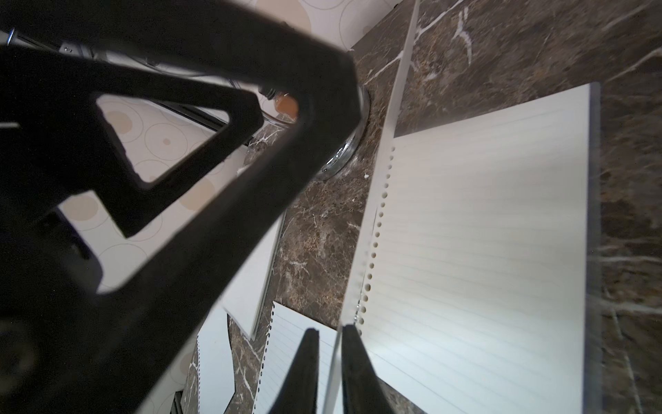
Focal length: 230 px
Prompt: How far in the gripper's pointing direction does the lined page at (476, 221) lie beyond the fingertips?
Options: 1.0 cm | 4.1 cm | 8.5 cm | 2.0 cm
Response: 8.5 cm

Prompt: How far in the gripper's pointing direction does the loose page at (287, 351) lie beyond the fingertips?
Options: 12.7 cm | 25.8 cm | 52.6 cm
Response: 12.7 cm

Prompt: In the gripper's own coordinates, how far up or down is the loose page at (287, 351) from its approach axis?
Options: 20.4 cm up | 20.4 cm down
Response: 20.4 cm down

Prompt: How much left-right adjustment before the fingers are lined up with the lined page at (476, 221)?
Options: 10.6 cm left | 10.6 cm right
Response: 10.6 cm right

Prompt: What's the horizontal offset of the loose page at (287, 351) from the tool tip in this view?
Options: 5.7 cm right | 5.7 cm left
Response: 5.7 cm left

